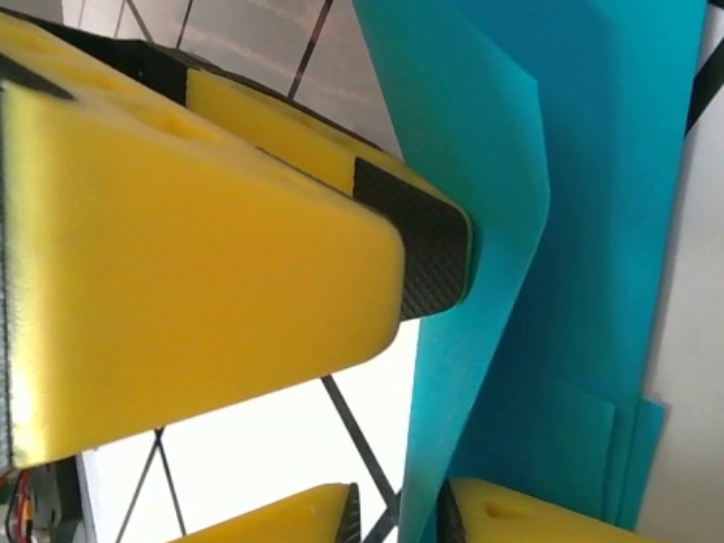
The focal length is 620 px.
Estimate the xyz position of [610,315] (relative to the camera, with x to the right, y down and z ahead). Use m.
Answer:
(0.035, 0.006, 0.084)

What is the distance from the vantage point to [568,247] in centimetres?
8.9

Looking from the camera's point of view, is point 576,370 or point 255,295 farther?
point 576,370

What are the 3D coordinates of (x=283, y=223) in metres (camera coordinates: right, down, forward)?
(-0.008, -0.005, 0.061)

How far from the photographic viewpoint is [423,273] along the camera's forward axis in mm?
95

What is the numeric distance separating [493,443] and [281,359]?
0.150 ft

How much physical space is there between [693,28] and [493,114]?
28 mm

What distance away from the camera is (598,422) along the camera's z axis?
0.08 meters

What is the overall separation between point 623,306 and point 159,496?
7.83 inches

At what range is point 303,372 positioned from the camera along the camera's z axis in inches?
2.57

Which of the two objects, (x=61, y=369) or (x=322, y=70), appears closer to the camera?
(x=61, y=369)

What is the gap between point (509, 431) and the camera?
93 millimetres

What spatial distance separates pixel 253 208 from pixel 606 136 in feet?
0.18

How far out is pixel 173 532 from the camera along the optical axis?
0.21 metres

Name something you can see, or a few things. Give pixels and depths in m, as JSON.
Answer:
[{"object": "layered paper", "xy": [590, 139], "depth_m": 0.088}]

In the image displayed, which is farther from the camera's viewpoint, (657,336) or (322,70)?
(322,70)

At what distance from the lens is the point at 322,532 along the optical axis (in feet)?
0.24

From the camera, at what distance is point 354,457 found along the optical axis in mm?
132
